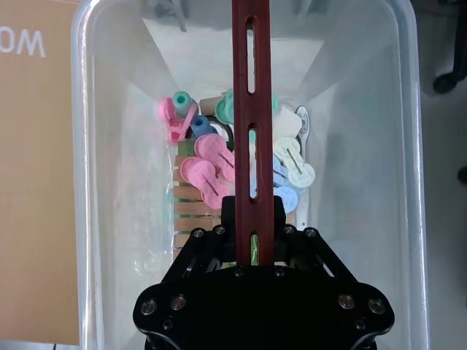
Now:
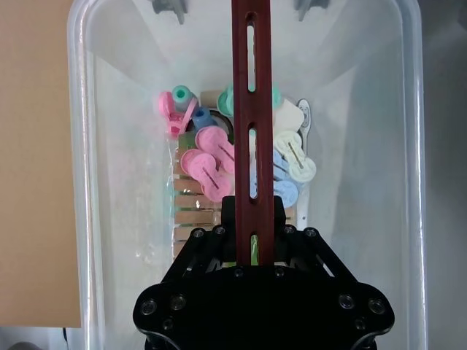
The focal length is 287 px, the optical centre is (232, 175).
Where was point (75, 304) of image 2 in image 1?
[75, 320]
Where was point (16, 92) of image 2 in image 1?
[53, 129]
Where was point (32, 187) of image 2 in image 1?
[53, 208]
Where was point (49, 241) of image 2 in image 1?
[61, 258]
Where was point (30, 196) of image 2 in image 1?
[50, 216]
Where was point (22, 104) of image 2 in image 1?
[57, 139]
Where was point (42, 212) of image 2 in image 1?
[58, 231]
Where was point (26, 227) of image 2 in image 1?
[42, 244]
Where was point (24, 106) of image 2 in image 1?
[57, 141]
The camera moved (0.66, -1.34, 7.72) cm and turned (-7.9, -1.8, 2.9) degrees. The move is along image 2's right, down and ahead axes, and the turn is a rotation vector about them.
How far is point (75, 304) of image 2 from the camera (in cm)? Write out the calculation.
Same point in image 1: (75, 320)
Lens distortion: small
With the camera's turn undone = (75, 320) rotated by (7.9, 1.8, -2.9) degrees = (101, 278)
Disparity in x = 101 - 75 = 26 px
Pixels from centre = 101 - 232 = -131 px
Depth = (focal length * move right - pixels from centre * move ahead) / disparity = (287 * 0.66 - (-131) * 7.72) / 26 = (189.42 - (-1011.32)) / 26 = 1200.74 / 26 = 46.2 cm
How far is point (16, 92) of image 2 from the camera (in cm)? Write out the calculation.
Same point in image 1: (53, 129)
Lens distortion: small
With the camera's turn undone = (53, 129) rotated by (7.9, 1.8, -2.9) degrees = (57, 98)
Disparity in x = 57 - 16 = 41 px
Pixels from centre = 57 - 232 = -175 px
Depth = (focal length * move right - pixels from centre * move ahead) / disparity = (287 * 0.66 - (-175) * 7.72) / 41 = (189.42 - (-1351)) / 41 = 1540.42 / 41 = 37.6 cm
